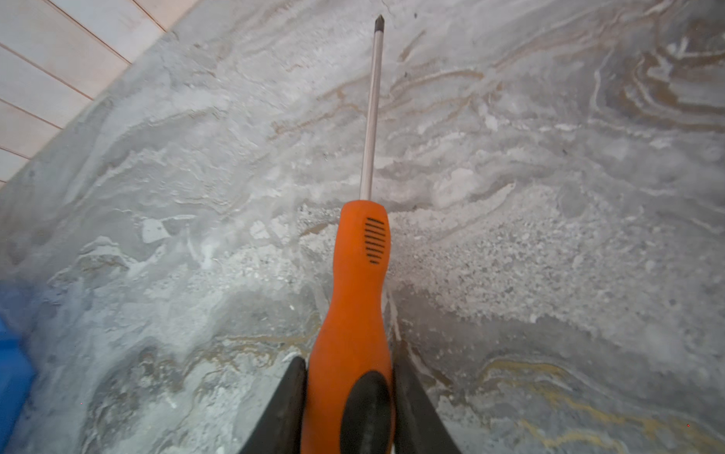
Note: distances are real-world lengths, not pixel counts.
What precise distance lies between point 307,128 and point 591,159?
0.157 metres

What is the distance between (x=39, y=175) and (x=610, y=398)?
0.546m

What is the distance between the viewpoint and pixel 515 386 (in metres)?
0.113

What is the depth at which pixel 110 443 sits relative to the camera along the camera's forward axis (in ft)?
0.561

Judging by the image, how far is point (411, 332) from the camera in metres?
0.129

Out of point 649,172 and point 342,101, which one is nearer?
point 649,172

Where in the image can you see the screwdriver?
(356, 276)

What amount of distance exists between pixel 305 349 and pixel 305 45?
203mm

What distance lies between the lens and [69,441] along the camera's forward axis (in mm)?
183

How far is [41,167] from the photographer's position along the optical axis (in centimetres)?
30.2

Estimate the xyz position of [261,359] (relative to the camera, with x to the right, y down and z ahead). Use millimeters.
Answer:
(-60, 72, 150)

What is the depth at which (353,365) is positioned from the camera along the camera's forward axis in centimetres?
7.7

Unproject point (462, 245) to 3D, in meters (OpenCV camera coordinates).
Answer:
(0.049, 0.008, 0.131)

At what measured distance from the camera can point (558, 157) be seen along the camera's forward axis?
5.01 inches

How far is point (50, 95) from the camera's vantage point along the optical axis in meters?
0.307

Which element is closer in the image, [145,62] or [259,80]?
[259,80]

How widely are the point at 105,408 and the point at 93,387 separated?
2.3 centimetres

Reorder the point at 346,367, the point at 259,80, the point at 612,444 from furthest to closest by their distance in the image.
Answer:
the point at 259,80, the point at 612,444, the point at 346,367
